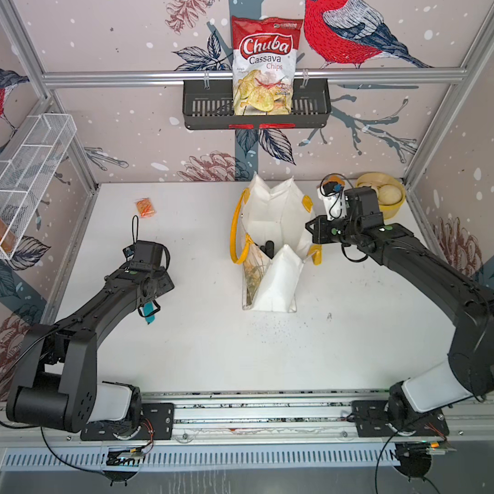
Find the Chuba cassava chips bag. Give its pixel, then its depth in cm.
(263, 53), 86.6 cm
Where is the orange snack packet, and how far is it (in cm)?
(146, 208), 113.4 cm
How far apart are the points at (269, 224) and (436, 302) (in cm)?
61.4
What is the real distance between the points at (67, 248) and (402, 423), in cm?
103.9
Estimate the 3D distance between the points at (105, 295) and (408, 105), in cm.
104.3
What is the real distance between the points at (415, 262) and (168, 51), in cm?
80.3
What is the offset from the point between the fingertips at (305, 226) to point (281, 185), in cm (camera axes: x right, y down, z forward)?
-5.8, -11.3, 2.8
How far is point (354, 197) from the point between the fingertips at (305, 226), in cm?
21.5
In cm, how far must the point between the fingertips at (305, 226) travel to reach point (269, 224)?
22.2
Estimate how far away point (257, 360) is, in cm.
84.4
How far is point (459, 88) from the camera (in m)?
0.962
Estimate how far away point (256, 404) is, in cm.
77.7
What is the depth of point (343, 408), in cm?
78.2
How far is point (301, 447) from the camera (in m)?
0.728
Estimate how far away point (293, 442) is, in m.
0.724
